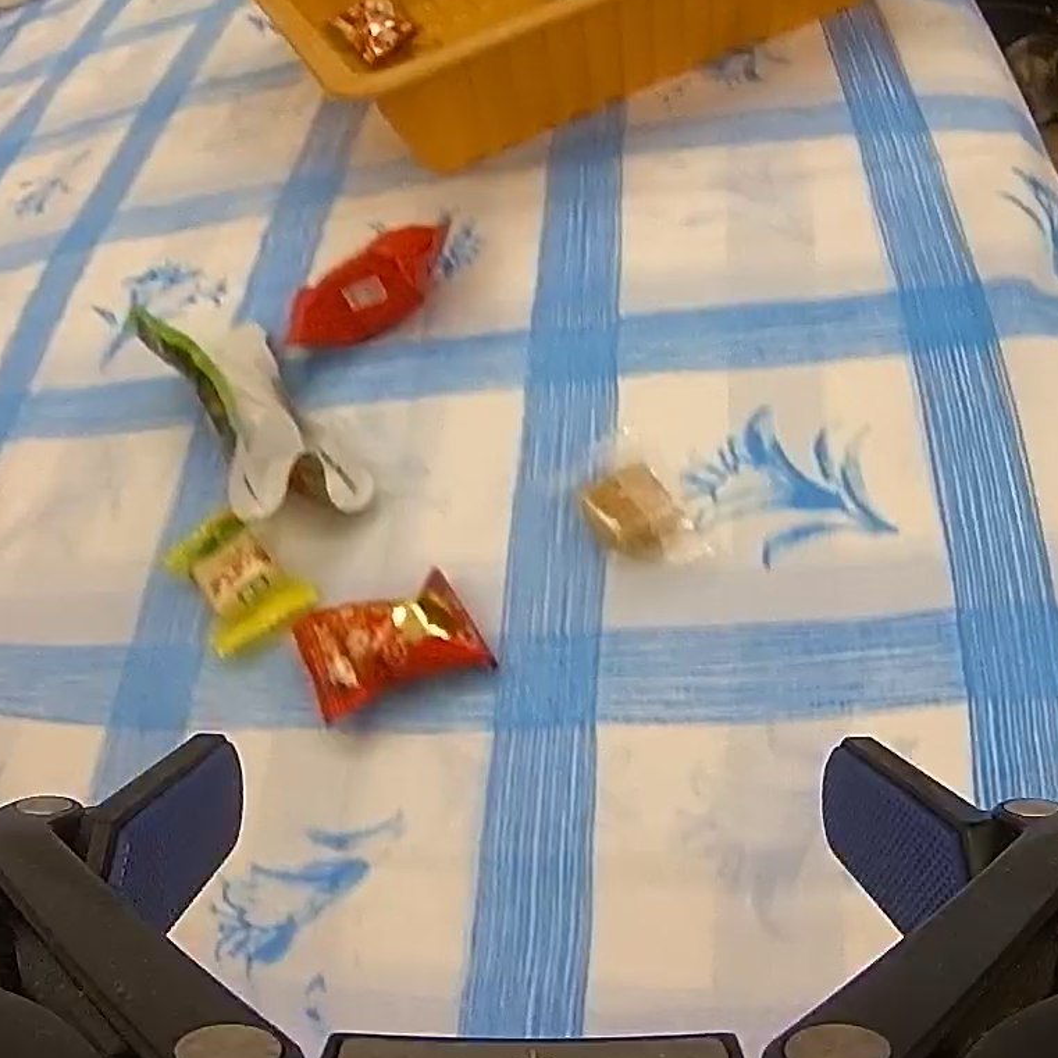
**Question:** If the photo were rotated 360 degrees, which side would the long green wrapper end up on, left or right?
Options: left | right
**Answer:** left

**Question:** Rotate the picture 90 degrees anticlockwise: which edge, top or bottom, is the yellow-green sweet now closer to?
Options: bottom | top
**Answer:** bottom

